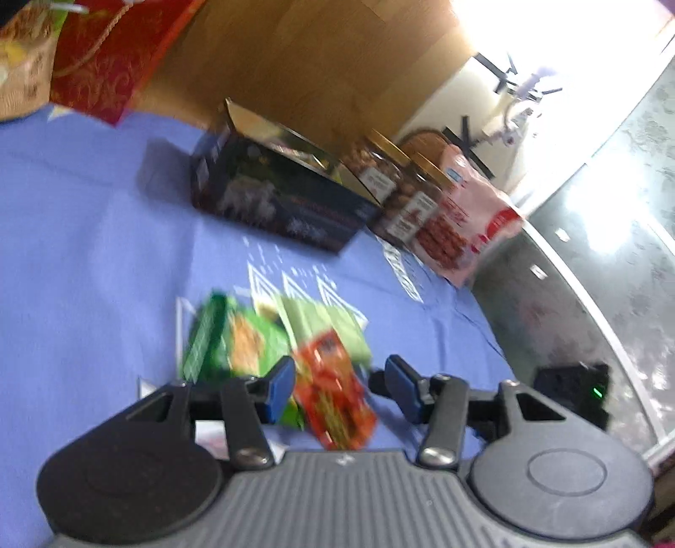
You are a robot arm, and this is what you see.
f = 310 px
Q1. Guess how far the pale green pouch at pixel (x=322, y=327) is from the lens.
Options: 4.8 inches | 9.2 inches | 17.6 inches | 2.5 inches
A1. 9.2 inches

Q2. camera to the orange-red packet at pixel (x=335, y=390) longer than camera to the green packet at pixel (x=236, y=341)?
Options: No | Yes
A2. Yes

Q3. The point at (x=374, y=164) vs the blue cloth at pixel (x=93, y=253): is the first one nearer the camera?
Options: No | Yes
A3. No

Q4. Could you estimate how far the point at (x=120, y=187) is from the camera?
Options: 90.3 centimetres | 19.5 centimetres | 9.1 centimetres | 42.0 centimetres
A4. 19.5 centimetres

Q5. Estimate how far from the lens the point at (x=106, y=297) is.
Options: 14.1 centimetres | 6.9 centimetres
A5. 14.1 centimetres

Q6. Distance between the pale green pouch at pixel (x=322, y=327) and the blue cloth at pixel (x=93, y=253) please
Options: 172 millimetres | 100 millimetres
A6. 172 millimetres

